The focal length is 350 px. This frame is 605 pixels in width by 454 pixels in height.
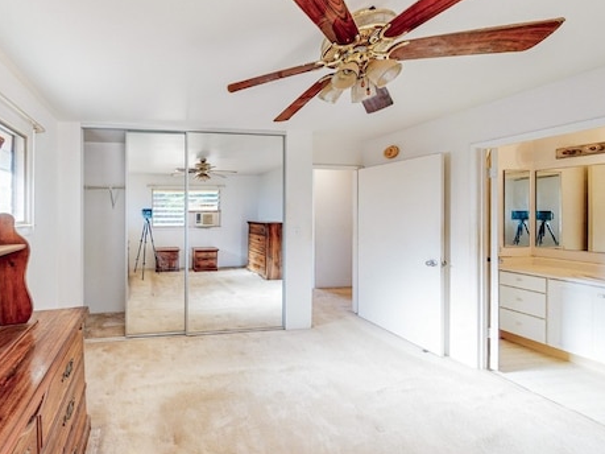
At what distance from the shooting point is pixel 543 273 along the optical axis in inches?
143

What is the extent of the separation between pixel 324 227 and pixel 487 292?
317cm

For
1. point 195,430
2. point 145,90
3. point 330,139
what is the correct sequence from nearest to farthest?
point 195,430, point 145,90, point 330,139

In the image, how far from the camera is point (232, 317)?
410 centimetres

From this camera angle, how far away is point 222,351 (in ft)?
10.9

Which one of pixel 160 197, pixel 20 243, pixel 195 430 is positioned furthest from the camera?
pixel 160 197

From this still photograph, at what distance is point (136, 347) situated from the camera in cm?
330

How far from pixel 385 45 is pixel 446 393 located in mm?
2474

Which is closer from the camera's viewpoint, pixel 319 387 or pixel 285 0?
pixel 285 0

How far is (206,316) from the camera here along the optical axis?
3.99m

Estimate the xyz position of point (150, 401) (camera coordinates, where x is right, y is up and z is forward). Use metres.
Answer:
(-1.08, -1.23, 2.36)

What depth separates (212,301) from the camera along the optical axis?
162 inches

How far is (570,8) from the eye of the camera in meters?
1.77

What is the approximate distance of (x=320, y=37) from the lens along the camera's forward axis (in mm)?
1850

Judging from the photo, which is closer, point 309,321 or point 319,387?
point 319,387

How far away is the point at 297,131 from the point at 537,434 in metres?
3.26

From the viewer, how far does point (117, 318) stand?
3997 mm

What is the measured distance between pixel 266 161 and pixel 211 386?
257 centimetres

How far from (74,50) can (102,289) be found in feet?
10.1

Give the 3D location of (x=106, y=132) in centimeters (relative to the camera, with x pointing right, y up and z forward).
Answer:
(-218, 104, 359)

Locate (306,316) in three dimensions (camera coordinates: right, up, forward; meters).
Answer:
(0.02, -1.05, 4.16)

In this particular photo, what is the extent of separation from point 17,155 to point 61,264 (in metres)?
1.32

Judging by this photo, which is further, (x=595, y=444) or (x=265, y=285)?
(x=265, y=285)
